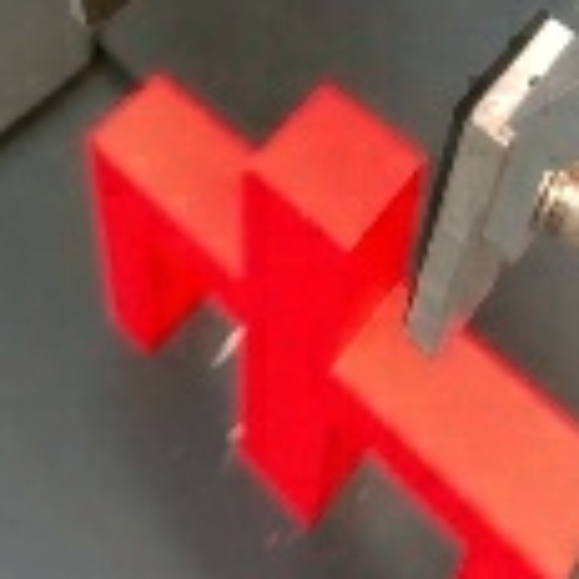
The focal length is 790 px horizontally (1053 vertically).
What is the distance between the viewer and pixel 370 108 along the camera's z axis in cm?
28.7

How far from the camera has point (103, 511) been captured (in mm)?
248

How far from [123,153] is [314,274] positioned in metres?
0.07

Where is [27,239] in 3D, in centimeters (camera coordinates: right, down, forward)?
(-10.2, -1.5, 29.8)

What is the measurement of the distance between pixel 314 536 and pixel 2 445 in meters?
0.10

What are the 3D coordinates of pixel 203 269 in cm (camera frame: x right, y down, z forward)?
(-2.4, -0.4, 22.0)

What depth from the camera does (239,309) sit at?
217mm

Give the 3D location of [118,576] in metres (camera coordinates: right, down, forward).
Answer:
(-0.053, 0.066, 0.238)

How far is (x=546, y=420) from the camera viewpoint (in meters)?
0.20

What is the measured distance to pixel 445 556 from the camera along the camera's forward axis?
251 mm

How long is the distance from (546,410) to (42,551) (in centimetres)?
15.0

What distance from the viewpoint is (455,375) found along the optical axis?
19.9cm

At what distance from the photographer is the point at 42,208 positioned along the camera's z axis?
0.31 meters

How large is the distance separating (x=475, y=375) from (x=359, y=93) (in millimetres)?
115

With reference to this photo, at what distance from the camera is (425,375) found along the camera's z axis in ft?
0.65

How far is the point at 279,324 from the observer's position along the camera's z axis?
0.21 metres

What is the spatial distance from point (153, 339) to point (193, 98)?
8.8cm
